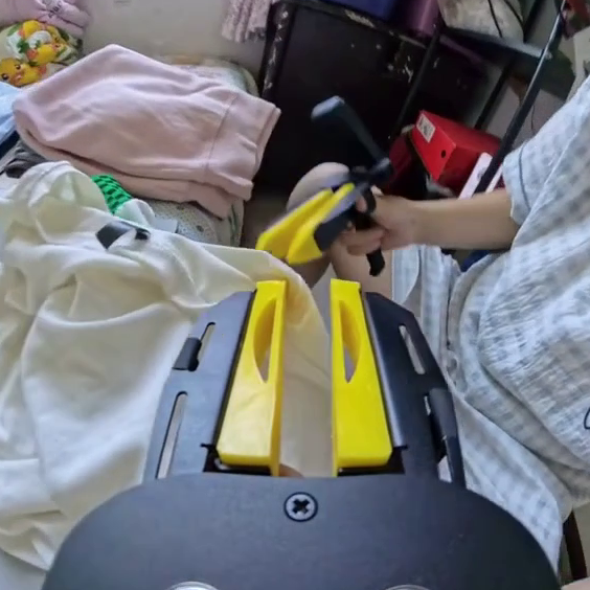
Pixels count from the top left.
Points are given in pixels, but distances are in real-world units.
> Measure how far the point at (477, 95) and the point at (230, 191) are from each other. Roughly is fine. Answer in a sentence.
The vector from the point at (477, 95) to the point at (230, 191) has a length of 111 cm.
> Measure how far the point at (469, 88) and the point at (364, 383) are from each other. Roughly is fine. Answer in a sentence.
The vector from the point at (469, 88) to the point at (364, 383) has a length of 126 cm.
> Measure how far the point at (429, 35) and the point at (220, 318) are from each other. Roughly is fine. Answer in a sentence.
The vector from the point at (429, 35) to the point at (220, 318) has a length of 112 cm.
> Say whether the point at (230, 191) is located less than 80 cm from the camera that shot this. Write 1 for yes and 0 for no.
1
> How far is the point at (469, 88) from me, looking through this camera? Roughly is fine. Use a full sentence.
The distance from the camera to the point at (469, 88) comes out to 82 cm.
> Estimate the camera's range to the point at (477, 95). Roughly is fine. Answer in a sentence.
As far as I can tell, the point at (477, 95) is 84 cm from the camera.
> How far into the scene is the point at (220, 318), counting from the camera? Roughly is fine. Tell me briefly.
The point at (220, 318) sits 10 cm from the camera.
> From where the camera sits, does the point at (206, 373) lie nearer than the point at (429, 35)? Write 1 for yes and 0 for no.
1
